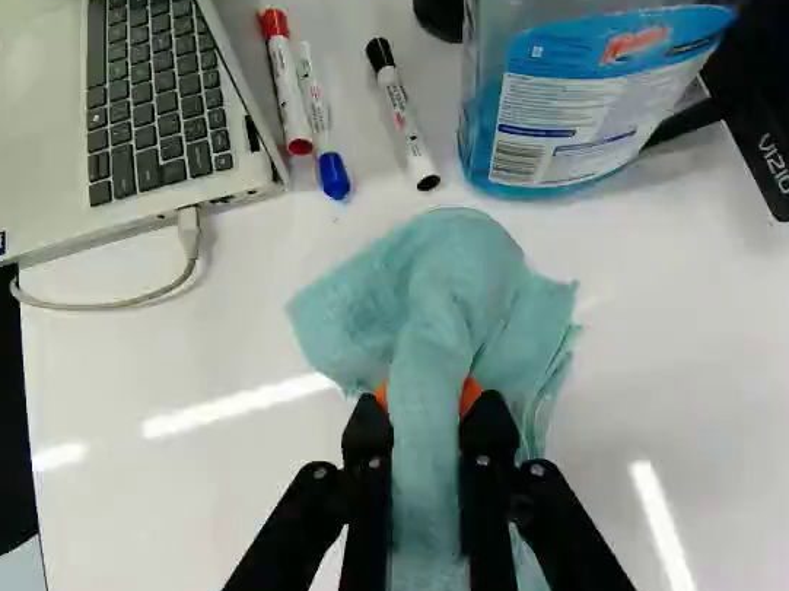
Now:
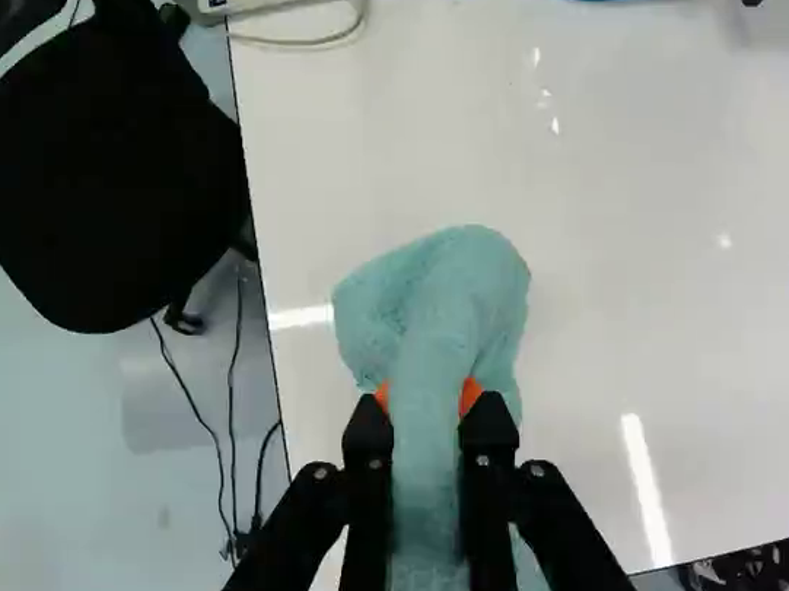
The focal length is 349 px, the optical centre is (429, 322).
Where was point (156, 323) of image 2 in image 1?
hidden
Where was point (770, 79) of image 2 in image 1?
out of view
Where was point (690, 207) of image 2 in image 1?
[723, 535]
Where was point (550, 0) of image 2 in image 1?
[472, 204]
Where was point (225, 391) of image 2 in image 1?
hidden
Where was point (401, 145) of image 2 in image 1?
[261, 461]
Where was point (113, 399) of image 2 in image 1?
hidden
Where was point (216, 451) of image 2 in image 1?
out of view
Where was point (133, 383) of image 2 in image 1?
hidden
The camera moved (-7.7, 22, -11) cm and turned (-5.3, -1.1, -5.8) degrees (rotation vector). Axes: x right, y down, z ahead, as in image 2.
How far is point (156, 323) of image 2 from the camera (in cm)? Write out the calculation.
Match in image 1: hidden, so can't triangulate
Depth: about 113.2 cm
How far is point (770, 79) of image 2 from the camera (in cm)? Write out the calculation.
Match in image 1: out of view, so can't triangulate
Depth: about 31.8 cm
